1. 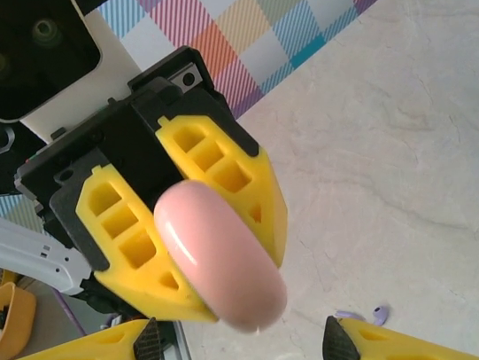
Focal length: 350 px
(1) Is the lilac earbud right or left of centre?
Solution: right
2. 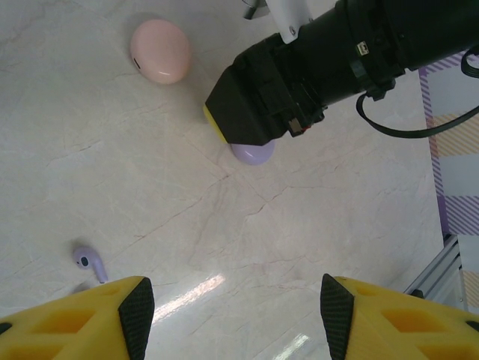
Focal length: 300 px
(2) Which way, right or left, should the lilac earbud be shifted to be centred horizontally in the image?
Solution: right
